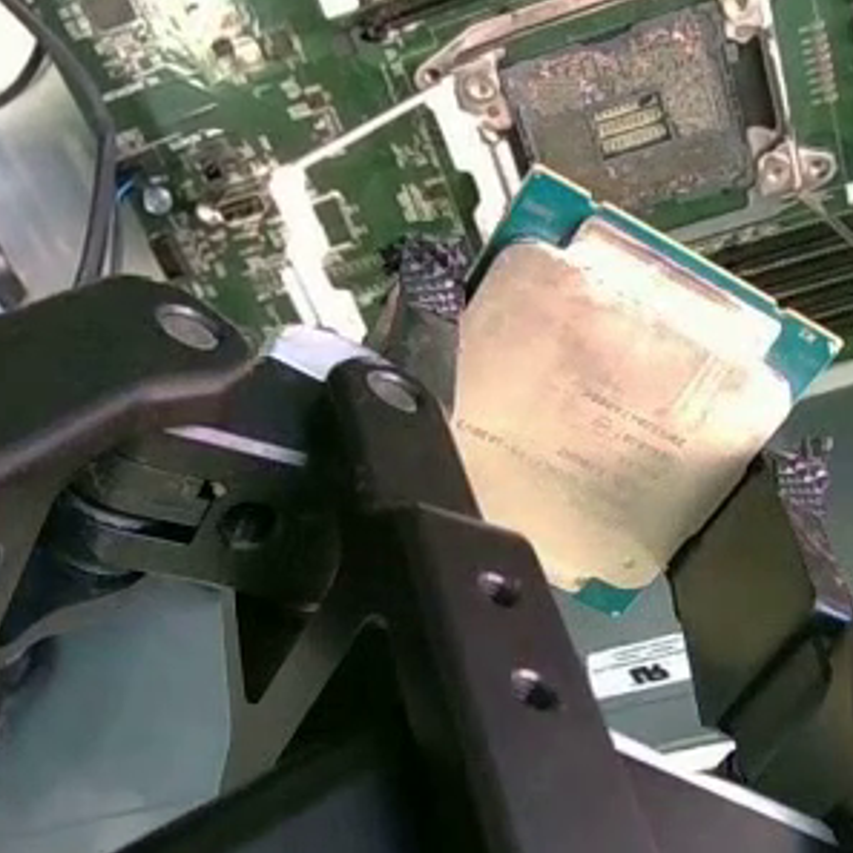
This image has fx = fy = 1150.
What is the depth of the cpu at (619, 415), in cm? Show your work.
Actual size ≈ 4.1 cm
Endpoints: (460, 321), (737, 485)
Size in pixels = √((737 − 460)² + (485 − 321)²) = 322 px
Depth = focal length × actual size / size in pixels = 1150 × 4.1 / 322 = 14.6 cm
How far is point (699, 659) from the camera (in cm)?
14.3
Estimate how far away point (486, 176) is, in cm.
31.1
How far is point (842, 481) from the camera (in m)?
0.31
